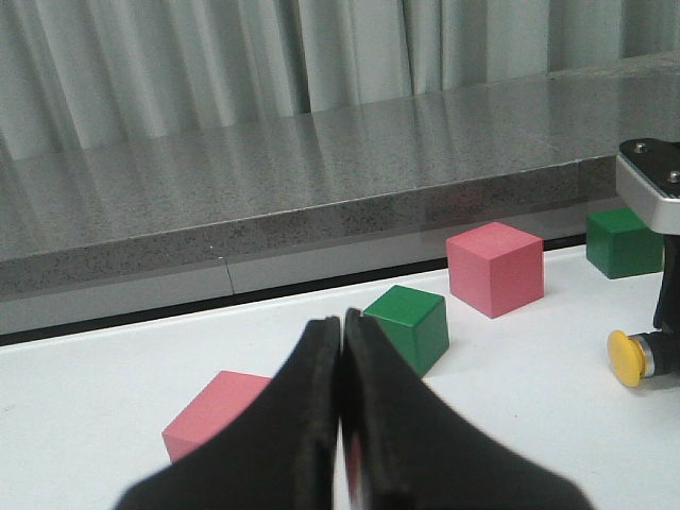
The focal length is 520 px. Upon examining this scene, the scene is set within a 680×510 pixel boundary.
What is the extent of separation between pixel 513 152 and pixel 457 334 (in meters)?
0.245

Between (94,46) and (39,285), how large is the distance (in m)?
0.710

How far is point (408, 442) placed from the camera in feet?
0.226

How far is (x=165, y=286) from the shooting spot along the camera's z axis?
55.9cm

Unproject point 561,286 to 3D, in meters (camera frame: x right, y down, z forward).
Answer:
(0.210, 0.052, 0.499)

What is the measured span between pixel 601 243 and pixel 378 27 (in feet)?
2.427

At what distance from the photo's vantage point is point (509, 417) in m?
0.361

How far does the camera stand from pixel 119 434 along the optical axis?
406 millimetres

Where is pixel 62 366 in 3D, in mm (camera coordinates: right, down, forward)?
(-269, 130, 506)

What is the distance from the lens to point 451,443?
6.9cm

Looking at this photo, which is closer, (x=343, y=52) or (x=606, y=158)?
(x=606, y=158)

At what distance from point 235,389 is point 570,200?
0.394 meters

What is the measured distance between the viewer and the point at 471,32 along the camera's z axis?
1126 millimetres

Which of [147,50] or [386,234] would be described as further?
[147,50]

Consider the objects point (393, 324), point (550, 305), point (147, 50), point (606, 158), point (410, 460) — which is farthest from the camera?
point (147, 50)

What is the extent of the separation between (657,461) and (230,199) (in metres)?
0.458

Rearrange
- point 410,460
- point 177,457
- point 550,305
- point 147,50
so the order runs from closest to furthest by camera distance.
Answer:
point 410,460
point 177,457
point 550,305
point 147,50

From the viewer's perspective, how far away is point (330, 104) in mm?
1134

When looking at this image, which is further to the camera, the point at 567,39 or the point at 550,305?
the point at 567,39

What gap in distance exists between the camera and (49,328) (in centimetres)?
56.1

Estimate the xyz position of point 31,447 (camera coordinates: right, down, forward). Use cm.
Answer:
(-23.9, 16.7, 40.5)

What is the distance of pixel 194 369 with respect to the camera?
47.0cm
